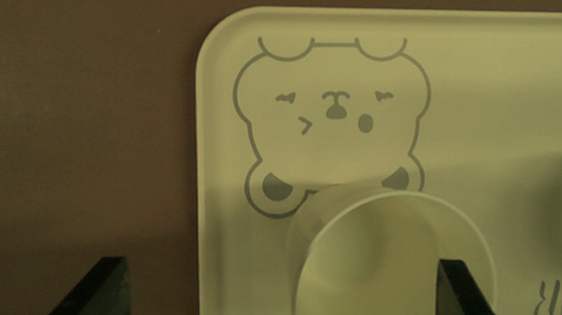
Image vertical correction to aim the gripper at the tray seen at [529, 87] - up
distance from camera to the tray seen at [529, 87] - 11.4in
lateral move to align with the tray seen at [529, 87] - right: 5.1in
